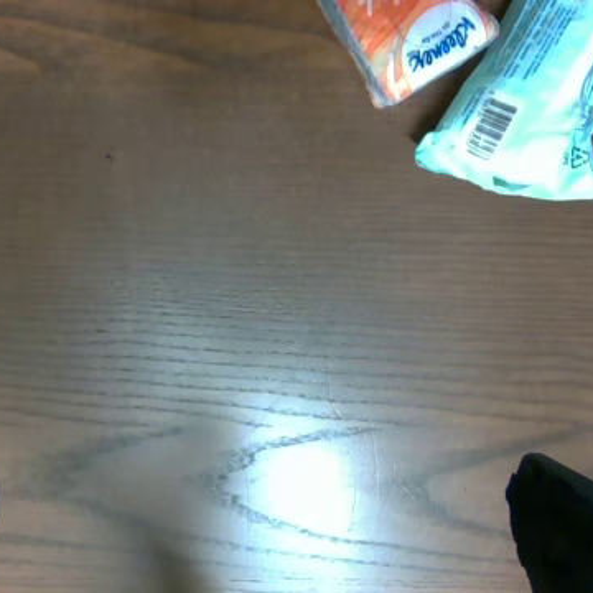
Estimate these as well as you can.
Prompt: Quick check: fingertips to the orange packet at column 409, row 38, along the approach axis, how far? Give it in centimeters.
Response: 16.1 cm

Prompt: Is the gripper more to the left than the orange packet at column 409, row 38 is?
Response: yep

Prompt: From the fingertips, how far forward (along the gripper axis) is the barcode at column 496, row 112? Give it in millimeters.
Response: 157 mm

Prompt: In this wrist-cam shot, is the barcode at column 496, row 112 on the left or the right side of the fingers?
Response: right

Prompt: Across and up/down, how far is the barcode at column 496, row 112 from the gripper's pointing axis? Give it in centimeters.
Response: 10.2 cm to the right, then 4.5 cm up

